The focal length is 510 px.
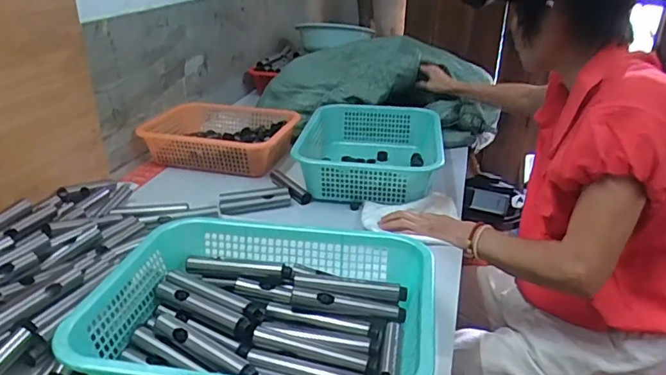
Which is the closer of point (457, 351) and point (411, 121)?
point (457, 351)

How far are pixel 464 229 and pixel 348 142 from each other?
1.599 feet

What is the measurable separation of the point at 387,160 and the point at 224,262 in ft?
1.868

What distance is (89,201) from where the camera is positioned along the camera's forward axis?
96.2cm

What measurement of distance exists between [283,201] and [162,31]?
533 mm

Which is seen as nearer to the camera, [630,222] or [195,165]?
[630,222]

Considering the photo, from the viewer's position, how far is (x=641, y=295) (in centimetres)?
76.4

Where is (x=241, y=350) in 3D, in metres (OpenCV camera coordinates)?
(-0.109, 0.195, 0.615)

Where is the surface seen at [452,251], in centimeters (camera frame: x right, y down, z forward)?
(19.9, 10.6, 85.6)

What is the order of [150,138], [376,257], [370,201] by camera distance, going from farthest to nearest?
1. [150,138]
2. [370,201]
3. [376,257]

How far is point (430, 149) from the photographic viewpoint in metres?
1.221

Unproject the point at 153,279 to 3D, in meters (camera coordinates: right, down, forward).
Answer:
(-0.243, 0.123, 0.692)

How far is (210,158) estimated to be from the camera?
1131mm

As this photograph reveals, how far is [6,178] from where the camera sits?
2.769ft

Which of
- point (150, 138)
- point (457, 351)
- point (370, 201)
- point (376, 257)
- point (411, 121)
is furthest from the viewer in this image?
point (411, 121)

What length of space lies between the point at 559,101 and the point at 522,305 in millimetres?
361

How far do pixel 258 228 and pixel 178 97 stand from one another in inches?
28.52

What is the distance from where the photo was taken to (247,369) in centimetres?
55.3

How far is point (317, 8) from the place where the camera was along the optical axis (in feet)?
7.409

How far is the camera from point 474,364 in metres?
0.829

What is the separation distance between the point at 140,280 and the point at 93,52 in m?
0.561

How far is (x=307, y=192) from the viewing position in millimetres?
1027

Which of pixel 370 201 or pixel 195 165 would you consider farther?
pixel 195 165
